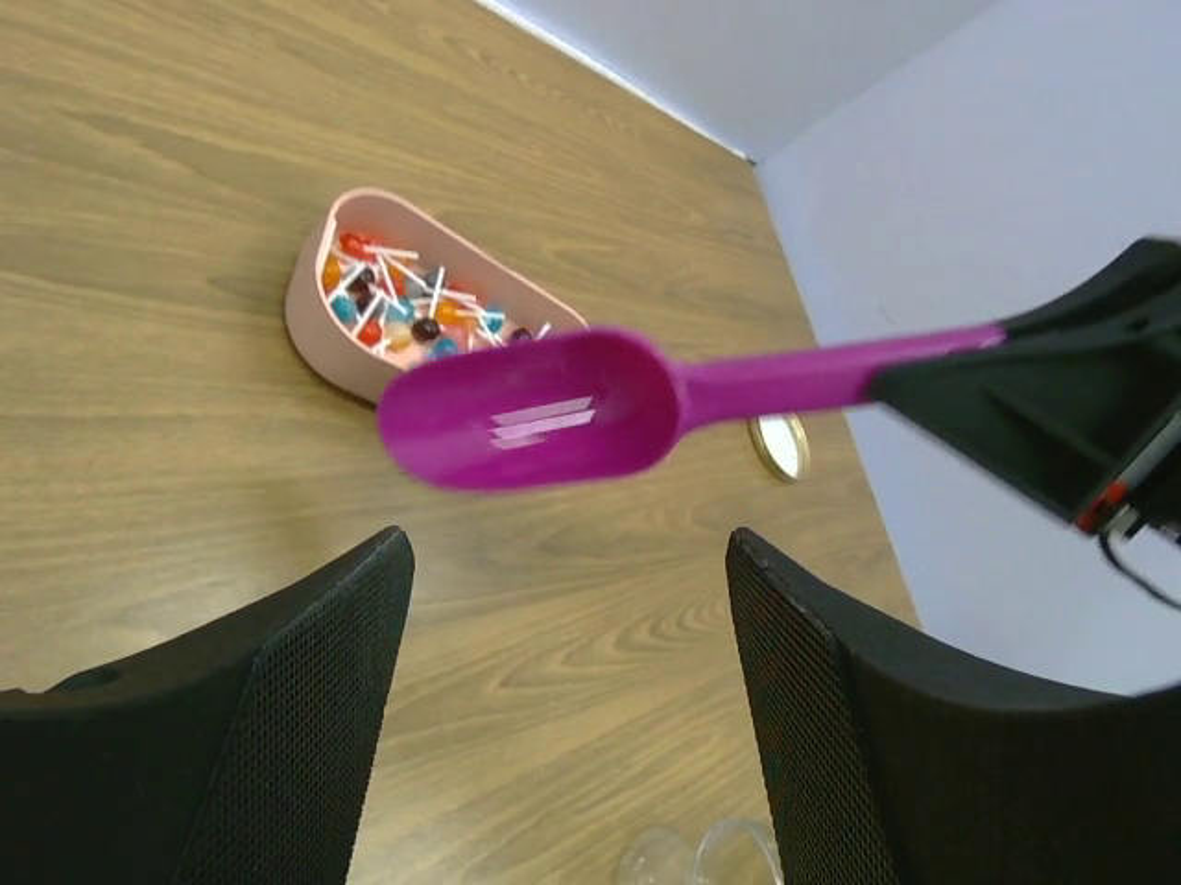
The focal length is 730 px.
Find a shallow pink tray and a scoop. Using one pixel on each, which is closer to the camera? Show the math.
Shallow pink tray: pixel (342, 360), depth ≈ 33.4 cm
Scoop: pixel (580, 406), depth ≈ 28.2 cm
Comparison: 28.2 < 33.4
Closer to the camera: scoop
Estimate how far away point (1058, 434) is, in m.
0.23
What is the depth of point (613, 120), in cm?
68.6
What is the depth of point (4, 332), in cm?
26.4
